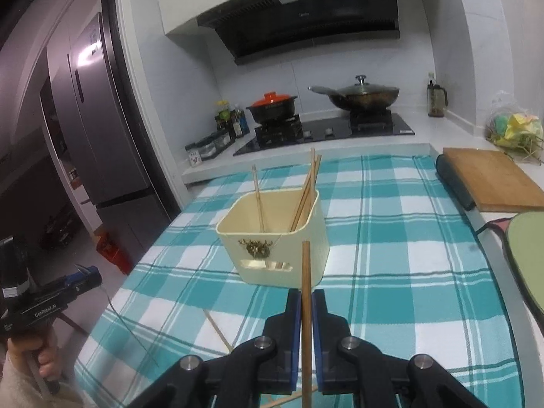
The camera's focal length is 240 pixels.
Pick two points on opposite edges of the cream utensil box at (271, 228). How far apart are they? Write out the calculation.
Physical size ≈ 17.8 cm
Endpoints: (269, 190), (275, 285)
Apparent size = √((275 − 269)² + (285 − 190)²) = 95 px
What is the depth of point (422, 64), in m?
0.906
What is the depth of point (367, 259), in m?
0.419
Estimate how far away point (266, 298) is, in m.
0.397
